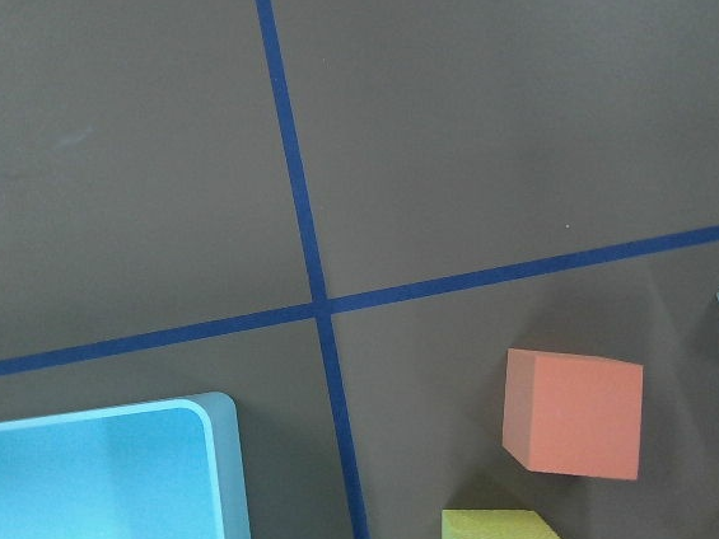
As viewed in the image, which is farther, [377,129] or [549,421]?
[377,129]

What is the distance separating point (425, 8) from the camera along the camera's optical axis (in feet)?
1.31

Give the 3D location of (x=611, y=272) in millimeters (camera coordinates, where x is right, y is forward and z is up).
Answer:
(165, 389, -2)

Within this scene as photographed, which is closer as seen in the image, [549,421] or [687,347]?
[549,421]

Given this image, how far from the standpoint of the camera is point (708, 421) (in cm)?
38.3

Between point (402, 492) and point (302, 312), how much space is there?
0.435 ft

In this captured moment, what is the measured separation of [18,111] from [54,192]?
61 millimetres

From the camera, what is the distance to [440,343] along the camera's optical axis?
38.4 centimetres

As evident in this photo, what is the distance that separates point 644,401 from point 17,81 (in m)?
0.47

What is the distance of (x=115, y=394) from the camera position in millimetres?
380

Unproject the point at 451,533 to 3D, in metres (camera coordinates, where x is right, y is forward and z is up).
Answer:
(0.053, 0.343, -0.154)

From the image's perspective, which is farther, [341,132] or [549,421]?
[341,132]

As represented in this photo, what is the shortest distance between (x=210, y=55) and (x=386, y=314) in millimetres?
209

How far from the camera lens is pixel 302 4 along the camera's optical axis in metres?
0.40

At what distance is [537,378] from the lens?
325 millimetres

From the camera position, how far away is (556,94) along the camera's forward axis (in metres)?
0.40

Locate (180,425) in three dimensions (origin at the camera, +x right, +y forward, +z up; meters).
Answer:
(-0.115, 0.376, -0.100)

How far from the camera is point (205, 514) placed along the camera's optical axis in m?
0.37

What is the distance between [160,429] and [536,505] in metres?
0.24

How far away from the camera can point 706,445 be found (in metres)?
0.38

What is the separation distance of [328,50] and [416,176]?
103 mm
